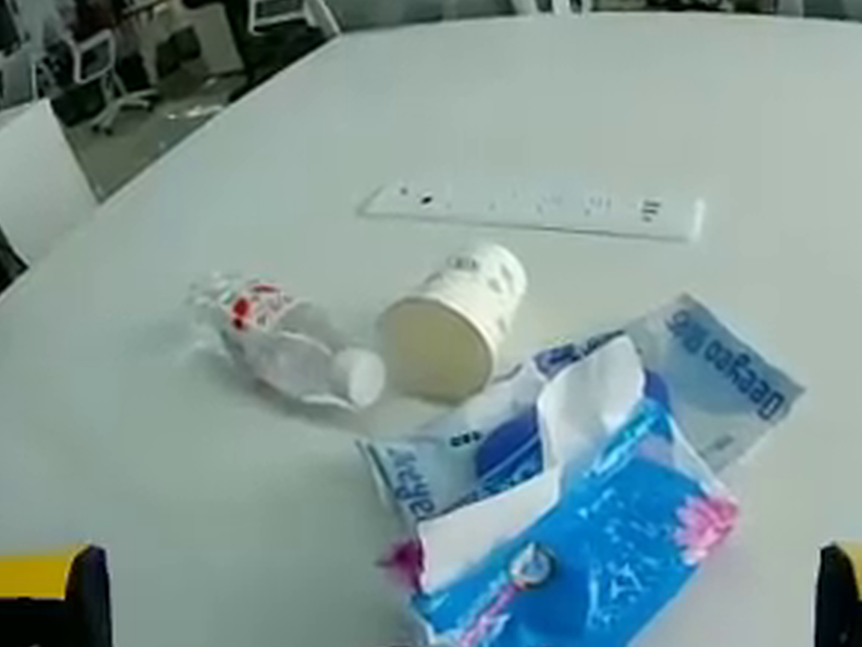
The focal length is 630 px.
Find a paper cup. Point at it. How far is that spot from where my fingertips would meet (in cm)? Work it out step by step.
Where the fingertips would meet: pixel (501, 528), depth ≈ 12.8 cm
Paper cup: pixel (444, 332), depth ≈ 35.9 cm
Ahead = object depth − fingertip depth = 35.9 − 12.8 = 23.1 cm
Right of the fingertips ≈ -1.4 cm
Down from the fingertips ≈ -2.2 cm
Total distance = √(ahead² + right² + down²) = √(23.1² + (-1.4)² + (-2.2)²) = 23.2 cm
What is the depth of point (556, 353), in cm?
37.3
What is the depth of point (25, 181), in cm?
179.2
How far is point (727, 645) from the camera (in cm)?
22.2
